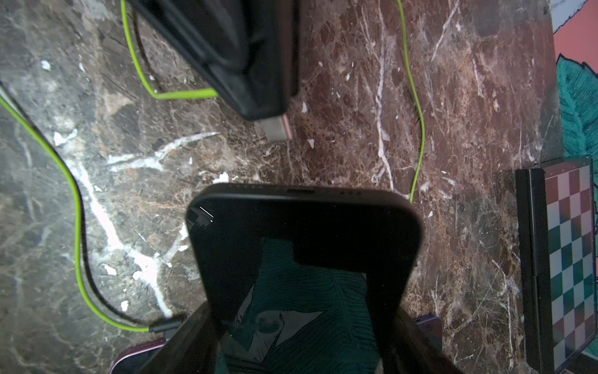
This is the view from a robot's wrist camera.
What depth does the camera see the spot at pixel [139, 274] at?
14.2 cm
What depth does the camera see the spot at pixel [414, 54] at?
22.5 cm
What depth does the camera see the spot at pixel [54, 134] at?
12.5 cm
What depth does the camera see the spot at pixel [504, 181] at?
29.1 cm
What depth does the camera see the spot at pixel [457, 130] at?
25.3 cm
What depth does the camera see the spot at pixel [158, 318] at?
14.7 cm
